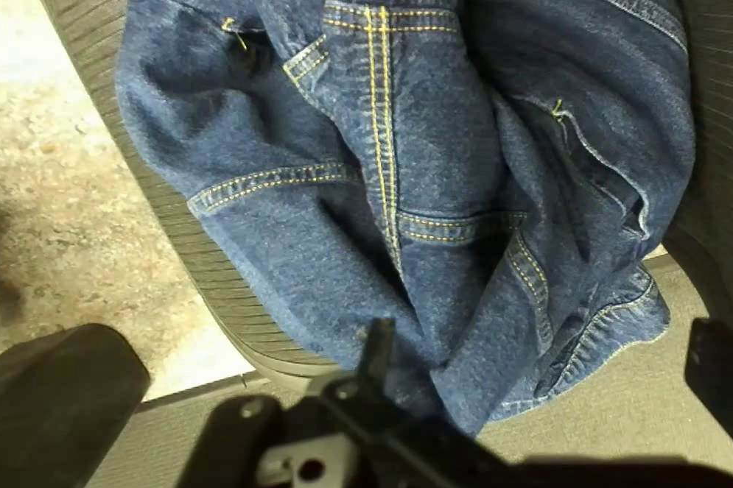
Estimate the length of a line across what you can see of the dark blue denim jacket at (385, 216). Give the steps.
Physical size ≈ 29.4 cm
Endpoints: (197, 216), (671, 216)
Apparent size = 671 - 197 = 474 px
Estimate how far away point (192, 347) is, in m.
1.14
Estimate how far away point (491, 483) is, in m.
0.08
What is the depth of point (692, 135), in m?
0.34
